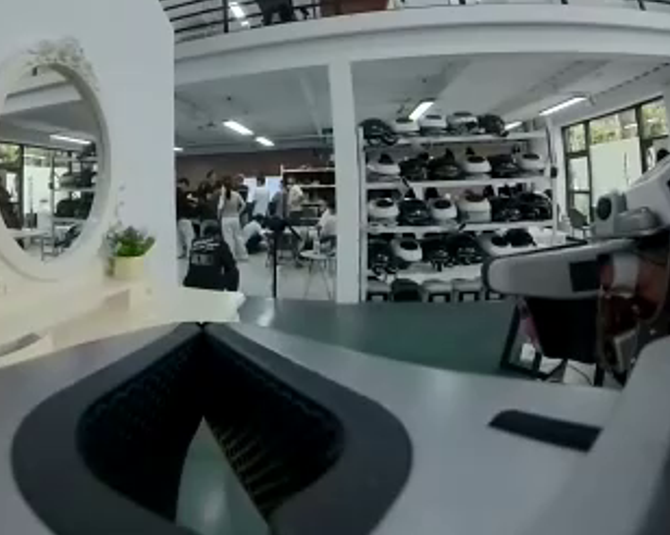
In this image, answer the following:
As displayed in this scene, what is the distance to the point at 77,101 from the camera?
713mm

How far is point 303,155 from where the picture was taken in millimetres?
6074

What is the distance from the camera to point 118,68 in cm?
87.4

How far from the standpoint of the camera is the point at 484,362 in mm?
2240

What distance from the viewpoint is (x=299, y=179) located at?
236.89 inches

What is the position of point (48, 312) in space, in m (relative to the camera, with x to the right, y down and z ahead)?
(-0.670, 0.162, 0.625)

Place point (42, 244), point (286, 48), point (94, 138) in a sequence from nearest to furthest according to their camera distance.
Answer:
point (42, 244)
point (94, 138)
point (286, 48)

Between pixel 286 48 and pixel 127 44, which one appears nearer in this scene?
pixel 127 44

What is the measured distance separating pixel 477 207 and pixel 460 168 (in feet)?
1.369

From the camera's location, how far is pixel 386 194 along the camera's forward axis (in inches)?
135.45

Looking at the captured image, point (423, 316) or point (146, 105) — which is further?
point (423, 316)

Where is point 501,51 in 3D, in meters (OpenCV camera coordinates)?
(1.818, -1.949, 2.876)

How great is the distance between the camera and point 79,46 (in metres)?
0.589

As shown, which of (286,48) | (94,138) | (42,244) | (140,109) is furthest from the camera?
(286,48)

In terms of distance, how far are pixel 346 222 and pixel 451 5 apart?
246.5 cm

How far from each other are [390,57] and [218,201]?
3670 millimetres

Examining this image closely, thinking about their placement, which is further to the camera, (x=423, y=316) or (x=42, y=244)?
(x=423, y=316)

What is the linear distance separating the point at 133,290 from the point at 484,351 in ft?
7.359

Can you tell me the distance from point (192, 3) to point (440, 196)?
145.23 inches

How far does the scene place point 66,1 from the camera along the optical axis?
537 mm

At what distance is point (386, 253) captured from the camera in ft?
11.351

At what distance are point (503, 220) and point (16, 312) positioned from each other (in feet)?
12.285

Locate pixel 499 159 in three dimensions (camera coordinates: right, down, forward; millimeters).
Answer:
(1715, -976, 3312)
